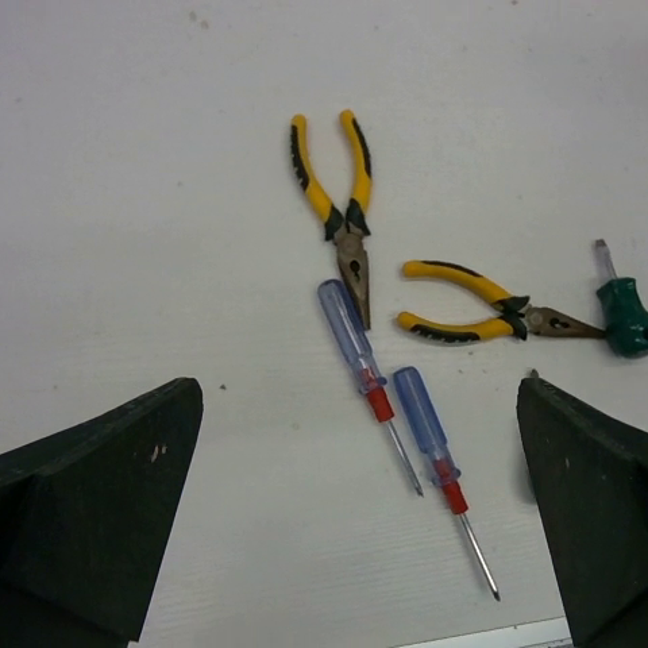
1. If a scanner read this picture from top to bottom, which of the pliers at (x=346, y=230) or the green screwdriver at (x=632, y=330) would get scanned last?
The green screwdriver.
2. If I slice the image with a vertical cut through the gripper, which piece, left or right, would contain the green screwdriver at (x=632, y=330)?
Right.
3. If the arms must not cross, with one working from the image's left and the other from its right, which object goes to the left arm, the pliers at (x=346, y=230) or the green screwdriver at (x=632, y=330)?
The pliers.
